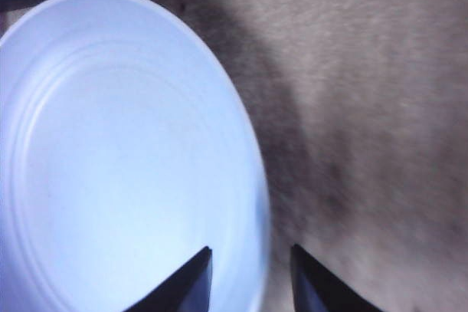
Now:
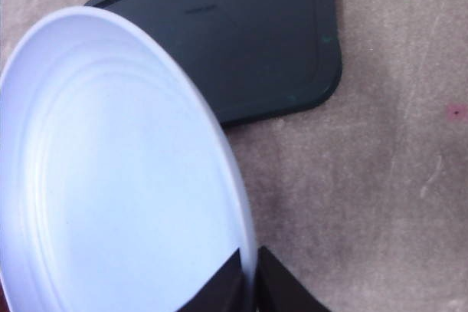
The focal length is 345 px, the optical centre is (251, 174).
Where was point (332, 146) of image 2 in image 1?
[393, 4]
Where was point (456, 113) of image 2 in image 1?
out of view
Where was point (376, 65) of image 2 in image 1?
out of view
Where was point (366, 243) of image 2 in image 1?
[429, 163]
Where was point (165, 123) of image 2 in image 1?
out of view
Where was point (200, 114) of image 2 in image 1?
moved
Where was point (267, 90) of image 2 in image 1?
out of view
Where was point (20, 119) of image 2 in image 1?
out of view
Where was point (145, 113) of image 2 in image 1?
out of view
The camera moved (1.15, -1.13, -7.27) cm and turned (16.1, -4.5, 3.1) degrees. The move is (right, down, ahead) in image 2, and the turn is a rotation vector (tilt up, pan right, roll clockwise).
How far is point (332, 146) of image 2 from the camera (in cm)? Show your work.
In image 1: (393, 4)
Lens distortion: small
Corrected for the turn = (393, 4) rotated by (-16.1, 4.5, -3.1) degrees = (404, 101)
Disparity in x = 404 - 332 = 72 px
Pixels from centre = 404 - 251 = 153 px
Depth = (focal length · move right - pixels from centre · move ahead) / disparity = (345 · 1.15 - 153 · (-7.27)) / 72 = (396.75 - (-1112.31)) / 72 = 1509.06 / 72 = 21.0 cm
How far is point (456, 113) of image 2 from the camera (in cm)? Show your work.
In image 1: out of view, so can't triangulate
Depth by eye ≈ 18.0 cm
